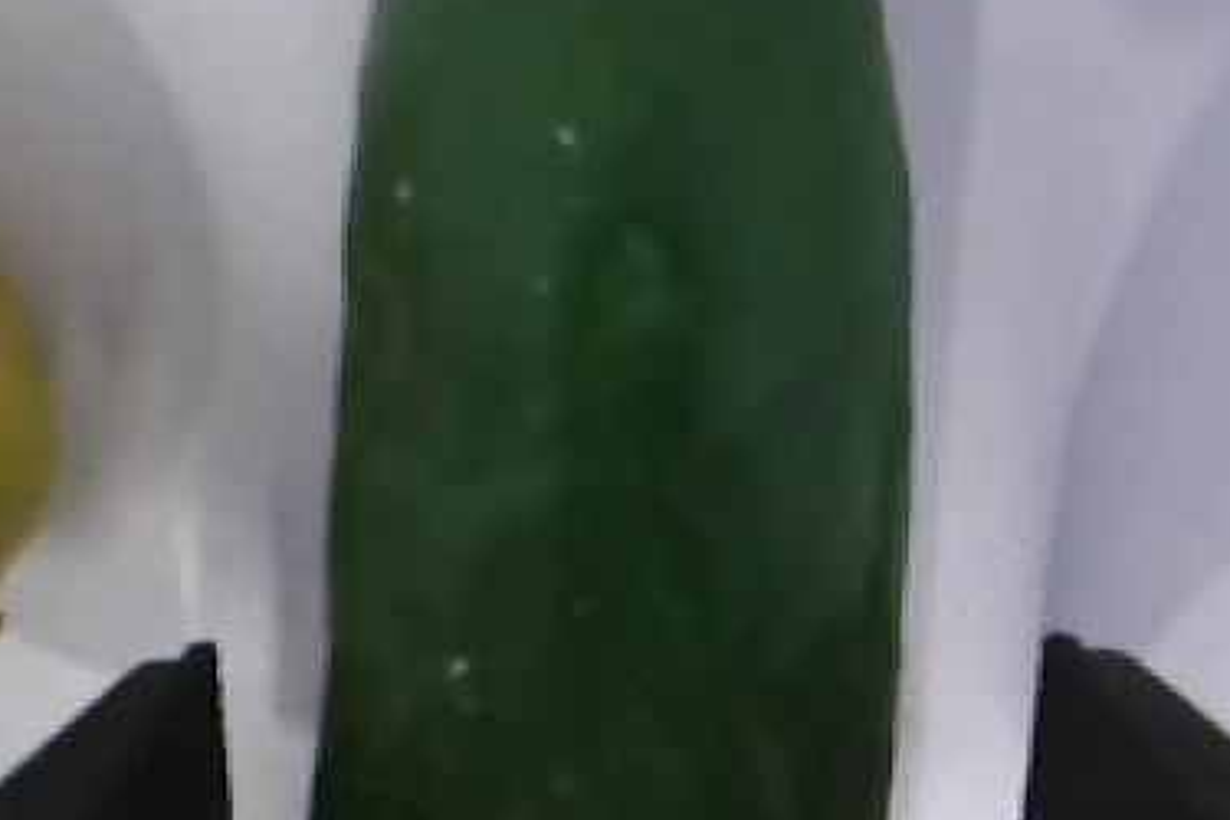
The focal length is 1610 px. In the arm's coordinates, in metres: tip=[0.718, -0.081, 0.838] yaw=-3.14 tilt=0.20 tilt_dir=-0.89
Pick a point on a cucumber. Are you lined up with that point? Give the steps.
Cucumber: pixel (611, 523)
Going straight down, the gripper lands at: (619, 764)
Offset right in the picture ≈ 0.001 m
Offset up in the picture ≈ 0.024 m
Picture right, in the arm's axes = (cos(yaw), sin(yaw)) = (cos(-3.14), sin(-3.14)) = (-1.000, -0.002)
Picture up, in the arm's axes = (-sin(yaw), cos(yaw)) = (0.002, -1.000)
Move = offset right · picture right + offset up · picture up = 0.001 · (-1.000, -0.002) + 0.024 · (0.002, -1.000) = (-0.001, -0.024) m
Goal = tip + move = (0.718, -0.081) + (-0.001, -0.024) = (0.717, -0.105) m
Length of the move = √((-0.001)² + (-0.024)²) = 0.024 m
Lined up (within 0.02 m)? 0.024 ≥ 0.02, so no
